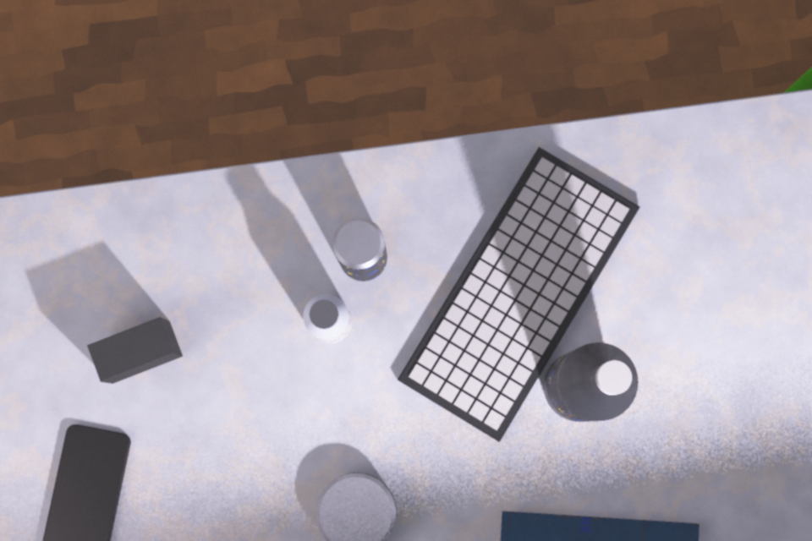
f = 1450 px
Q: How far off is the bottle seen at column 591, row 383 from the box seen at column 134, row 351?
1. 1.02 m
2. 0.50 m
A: 2.
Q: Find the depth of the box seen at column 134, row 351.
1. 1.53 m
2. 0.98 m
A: 1.
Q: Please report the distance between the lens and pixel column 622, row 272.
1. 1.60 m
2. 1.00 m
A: 1.
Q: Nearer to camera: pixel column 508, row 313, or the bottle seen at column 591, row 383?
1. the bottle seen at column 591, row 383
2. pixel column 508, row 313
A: 1.
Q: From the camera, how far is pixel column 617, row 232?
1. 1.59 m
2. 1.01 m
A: 1.
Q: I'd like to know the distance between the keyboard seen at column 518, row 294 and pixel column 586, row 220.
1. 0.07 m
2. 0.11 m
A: 2.
